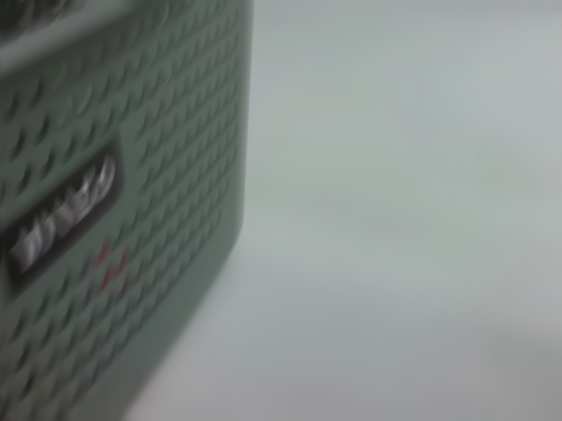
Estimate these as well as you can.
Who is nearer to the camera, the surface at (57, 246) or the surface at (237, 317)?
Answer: the surface at (57, 246)
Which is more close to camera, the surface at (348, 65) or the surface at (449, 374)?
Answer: the surface at (449, 374)
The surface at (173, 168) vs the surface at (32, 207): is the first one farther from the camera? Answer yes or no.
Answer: yes
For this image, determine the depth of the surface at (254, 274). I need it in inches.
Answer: ~16.0 inches
